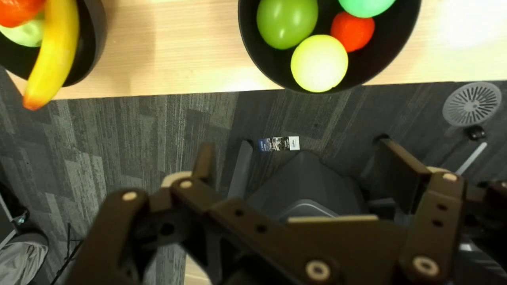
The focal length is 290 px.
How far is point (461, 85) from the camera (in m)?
1.227
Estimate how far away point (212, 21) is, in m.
0.365
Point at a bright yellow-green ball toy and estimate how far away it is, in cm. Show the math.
Position in the image: (319, 62)
Edge pixels: (300, 44), (338, 83)
Size in the image = sqrt((338 - 300)**2 + (83 - 44)**2) = 54 px
True size ~ 5.8 cm
Depth = focal length * true size / size in the image = 290 * 5.8 / 54 = 31.1 cm
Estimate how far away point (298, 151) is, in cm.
151.5
